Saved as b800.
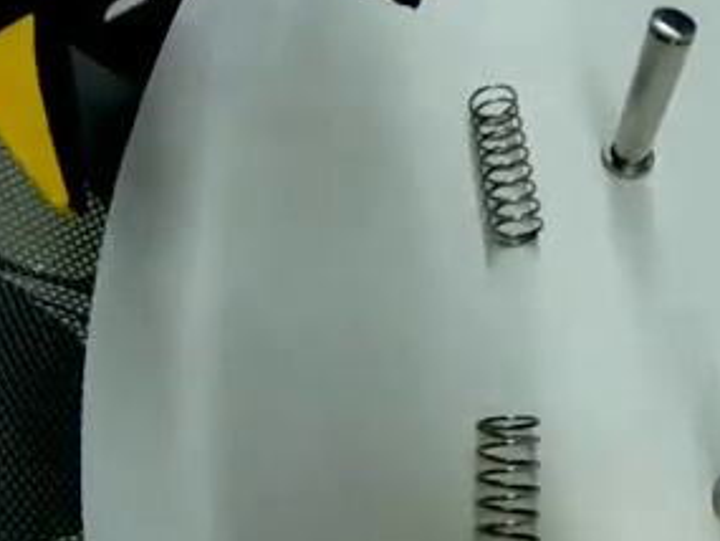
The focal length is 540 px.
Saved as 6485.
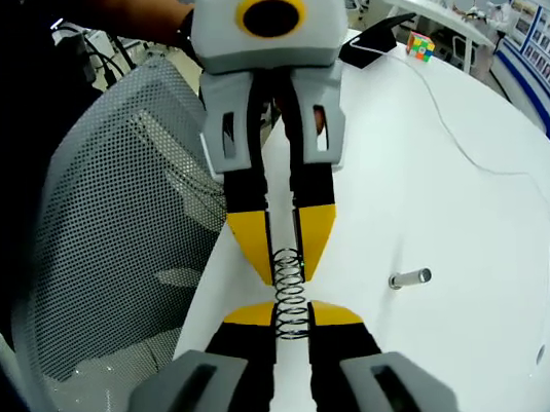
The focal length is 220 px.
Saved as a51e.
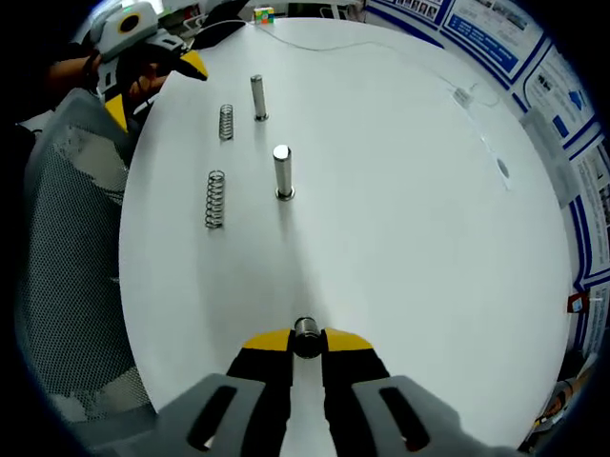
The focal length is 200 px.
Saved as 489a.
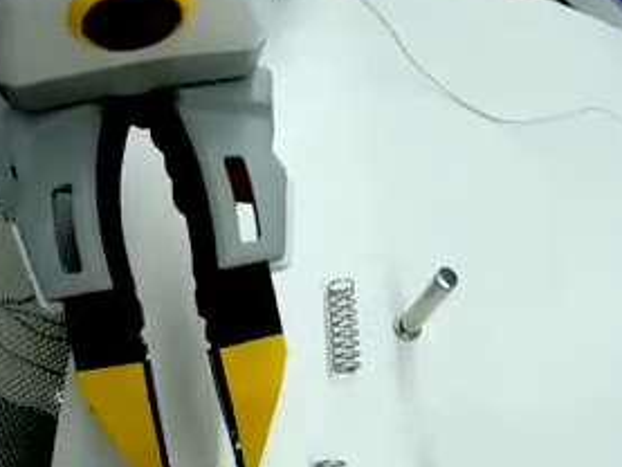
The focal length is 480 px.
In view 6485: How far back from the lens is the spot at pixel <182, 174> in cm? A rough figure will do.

About 21 cm

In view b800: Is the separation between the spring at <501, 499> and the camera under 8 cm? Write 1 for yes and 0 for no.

0

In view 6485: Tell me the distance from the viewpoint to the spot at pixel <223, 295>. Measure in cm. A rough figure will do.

About 20 cm

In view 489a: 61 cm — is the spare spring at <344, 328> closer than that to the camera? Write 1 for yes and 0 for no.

1

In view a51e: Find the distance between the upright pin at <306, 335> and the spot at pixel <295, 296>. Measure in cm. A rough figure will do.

About 5 cm

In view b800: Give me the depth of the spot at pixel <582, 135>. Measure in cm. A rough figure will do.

About 16 cm

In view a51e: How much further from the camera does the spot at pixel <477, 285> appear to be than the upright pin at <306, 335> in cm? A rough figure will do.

About 6 cm

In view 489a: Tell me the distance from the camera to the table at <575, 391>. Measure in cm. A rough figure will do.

About 26 cm

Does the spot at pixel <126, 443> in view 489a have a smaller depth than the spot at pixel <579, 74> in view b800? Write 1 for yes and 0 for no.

1

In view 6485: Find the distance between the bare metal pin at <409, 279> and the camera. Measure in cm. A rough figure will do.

About 15 cm

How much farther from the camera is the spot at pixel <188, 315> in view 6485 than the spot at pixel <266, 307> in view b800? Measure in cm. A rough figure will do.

3 cm

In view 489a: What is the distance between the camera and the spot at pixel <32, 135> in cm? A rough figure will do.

About 12 cm

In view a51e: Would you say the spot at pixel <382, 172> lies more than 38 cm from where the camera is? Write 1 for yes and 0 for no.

0

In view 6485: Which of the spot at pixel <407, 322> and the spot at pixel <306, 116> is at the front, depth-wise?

The spot at pixel <306, 116>

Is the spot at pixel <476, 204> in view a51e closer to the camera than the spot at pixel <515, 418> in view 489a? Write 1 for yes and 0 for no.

1

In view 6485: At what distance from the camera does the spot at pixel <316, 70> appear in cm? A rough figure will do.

About 10 cm

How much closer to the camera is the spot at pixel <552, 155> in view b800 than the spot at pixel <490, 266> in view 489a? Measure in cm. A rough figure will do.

15 cm

